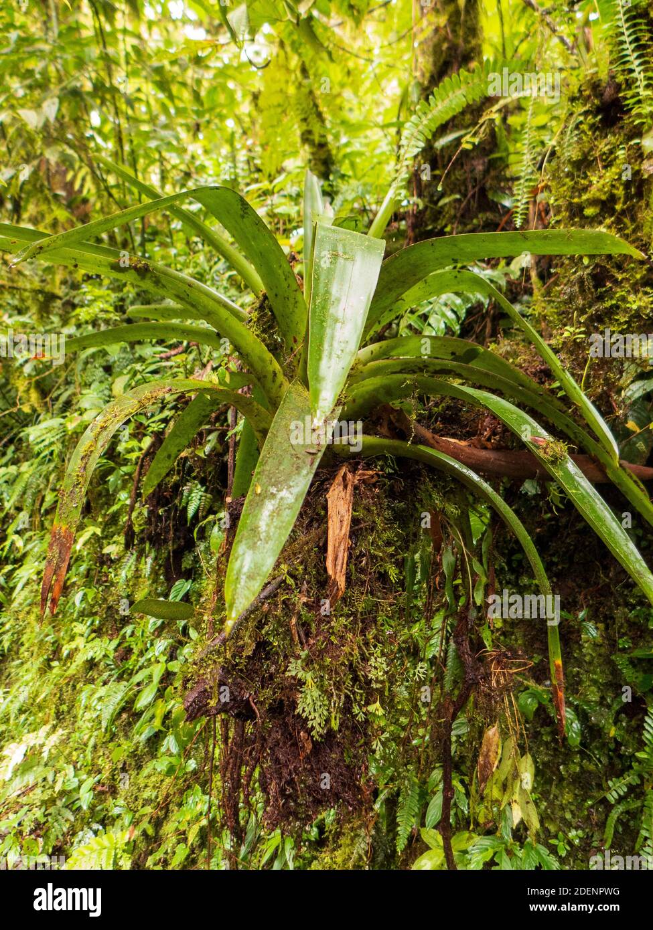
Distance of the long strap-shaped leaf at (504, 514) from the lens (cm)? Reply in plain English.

It's 64.3 cm away.

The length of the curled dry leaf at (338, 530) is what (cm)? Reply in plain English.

It's about 13.7 cm long.

